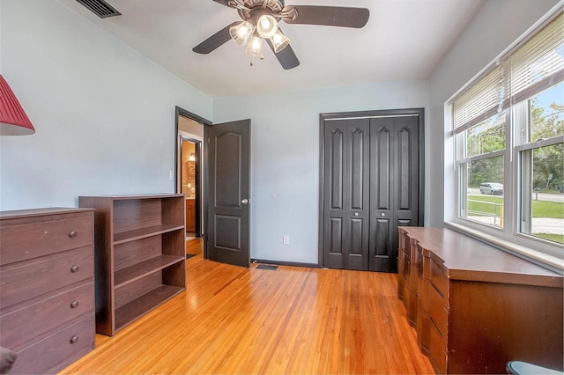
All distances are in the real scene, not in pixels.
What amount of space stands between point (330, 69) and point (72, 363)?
347 centimetres

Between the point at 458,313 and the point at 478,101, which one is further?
the point at 478,101

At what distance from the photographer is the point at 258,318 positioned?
2.08 m

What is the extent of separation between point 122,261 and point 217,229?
4.92 ft

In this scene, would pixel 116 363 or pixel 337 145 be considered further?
pixel 337 145

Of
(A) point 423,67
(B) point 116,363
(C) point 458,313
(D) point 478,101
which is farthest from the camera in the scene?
(A) point 423,67

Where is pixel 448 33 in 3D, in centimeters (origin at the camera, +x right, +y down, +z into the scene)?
(150, -139, 210)

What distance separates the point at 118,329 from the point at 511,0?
362 cm

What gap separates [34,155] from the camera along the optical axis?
64.1 inches

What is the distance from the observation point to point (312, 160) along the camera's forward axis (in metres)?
3.41

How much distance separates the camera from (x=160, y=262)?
242cm

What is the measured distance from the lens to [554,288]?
1103 millimetres

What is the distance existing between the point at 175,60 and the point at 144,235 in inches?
75.6

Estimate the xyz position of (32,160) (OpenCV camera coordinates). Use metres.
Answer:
(-1.72, -0.18, 1.61)

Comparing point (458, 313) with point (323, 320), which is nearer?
point (458, 313)

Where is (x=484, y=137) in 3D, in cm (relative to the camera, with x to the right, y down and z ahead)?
(172, -42, 200)

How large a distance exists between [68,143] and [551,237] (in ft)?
10.8

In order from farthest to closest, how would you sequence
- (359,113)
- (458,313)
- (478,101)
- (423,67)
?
(359,113) → (423,67) → (478,101) → (458,313)

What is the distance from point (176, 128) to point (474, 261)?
3.14 meters

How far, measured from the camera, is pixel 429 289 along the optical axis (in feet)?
5.01

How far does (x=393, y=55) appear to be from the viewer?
2494 mm

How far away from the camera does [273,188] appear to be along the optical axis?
3.57 meters

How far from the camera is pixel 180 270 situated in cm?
264
